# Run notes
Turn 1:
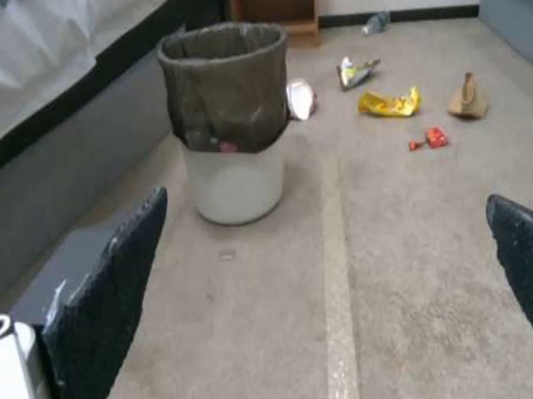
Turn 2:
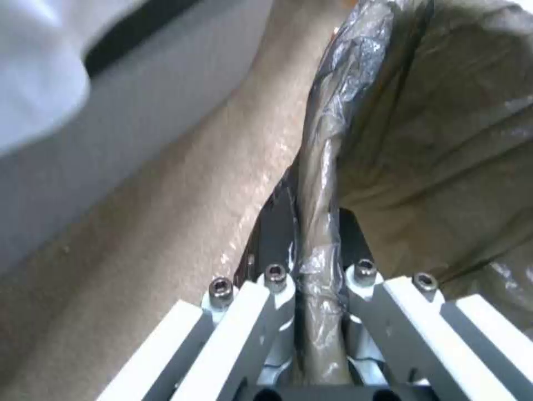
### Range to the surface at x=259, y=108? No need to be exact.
The surface at x=259, y=108 sits about 0.59 metres away.

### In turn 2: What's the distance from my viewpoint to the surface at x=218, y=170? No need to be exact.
It's 0.48 metres away.

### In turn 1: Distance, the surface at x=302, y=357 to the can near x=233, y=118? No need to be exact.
They're about 0.32 metres apart.

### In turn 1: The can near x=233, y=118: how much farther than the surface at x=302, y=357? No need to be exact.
By about 0.15 metres.

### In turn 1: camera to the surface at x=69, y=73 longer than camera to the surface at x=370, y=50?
no

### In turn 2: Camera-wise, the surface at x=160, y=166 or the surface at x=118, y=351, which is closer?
Looks like the surface at x=118, y=351.

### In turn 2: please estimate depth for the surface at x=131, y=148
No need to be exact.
The depth is 0.36 metres.

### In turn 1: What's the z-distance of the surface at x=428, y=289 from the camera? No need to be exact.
Roughly 0.58 metres.

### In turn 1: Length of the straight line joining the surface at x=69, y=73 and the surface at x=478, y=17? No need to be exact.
Approximately 1.90 metres.

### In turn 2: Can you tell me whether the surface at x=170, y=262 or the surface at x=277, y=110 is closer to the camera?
The nearer one is the surface at x=170, y=262.

